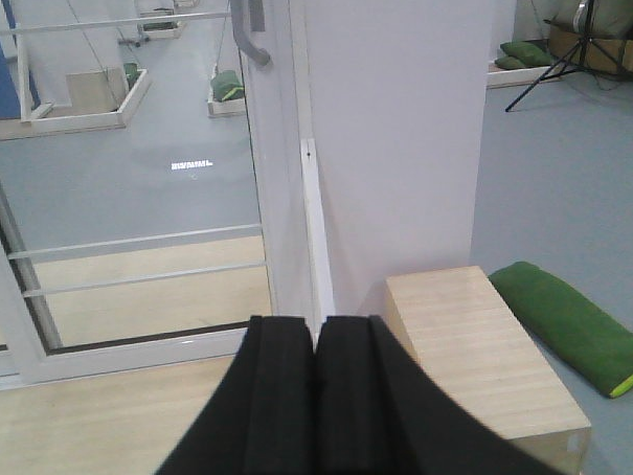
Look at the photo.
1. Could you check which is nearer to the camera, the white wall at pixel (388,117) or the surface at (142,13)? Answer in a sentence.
I'd say the surface at (142,13).
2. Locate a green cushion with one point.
(571,322)
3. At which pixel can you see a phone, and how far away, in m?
I can't tell, because I don't see any phone.
